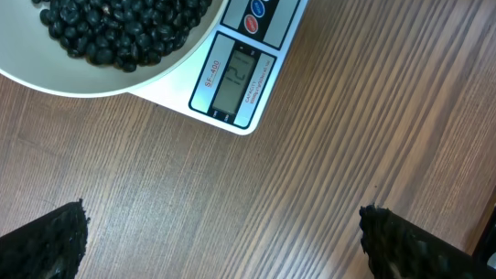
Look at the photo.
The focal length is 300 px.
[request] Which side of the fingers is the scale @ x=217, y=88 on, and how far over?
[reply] left by 1.1 cm
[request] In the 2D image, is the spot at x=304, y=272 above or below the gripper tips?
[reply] below
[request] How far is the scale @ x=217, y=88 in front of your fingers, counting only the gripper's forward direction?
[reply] 16.5 cm
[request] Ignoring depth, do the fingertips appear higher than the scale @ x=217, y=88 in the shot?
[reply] no
